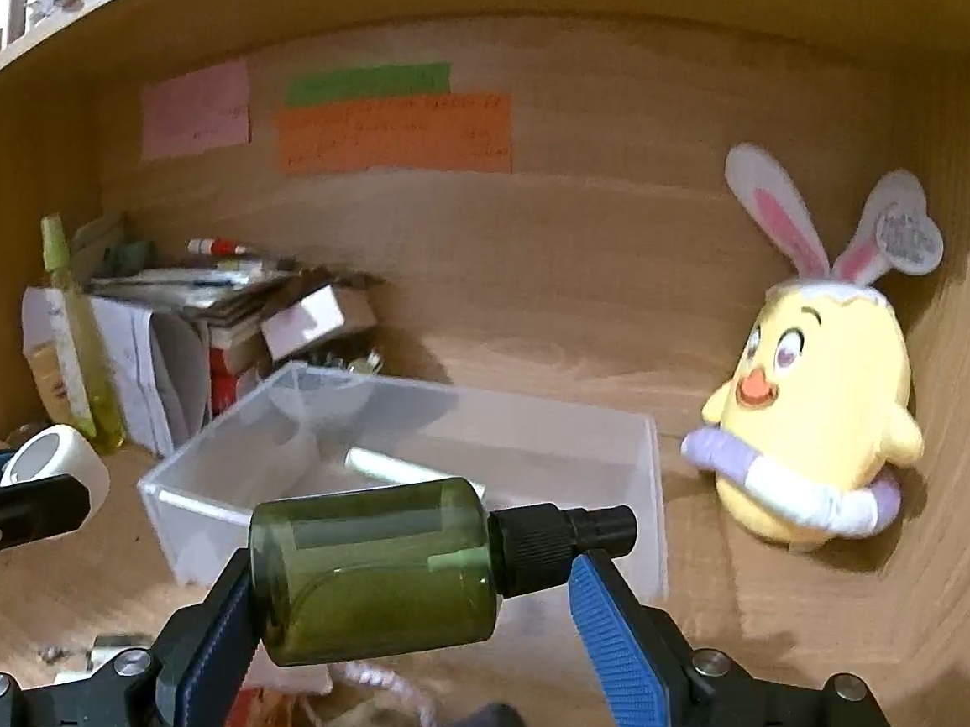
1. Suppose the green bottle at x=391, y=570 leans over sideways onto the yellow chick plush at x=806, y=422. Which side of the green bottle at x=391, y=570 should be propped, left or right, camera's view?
Right.
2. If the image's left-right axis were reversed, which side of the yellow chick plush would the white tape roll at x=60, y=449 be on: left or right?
Right.
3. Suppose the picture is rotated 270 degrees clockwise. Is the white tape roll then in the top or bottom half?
Bottom.
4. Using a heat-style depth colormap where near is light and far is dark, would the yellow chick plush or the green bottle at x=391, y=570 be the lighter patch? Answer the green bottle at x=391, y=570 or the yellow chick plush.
The green bottle.
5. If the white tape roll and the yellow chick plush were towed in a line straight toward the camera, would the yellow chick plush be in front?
No.
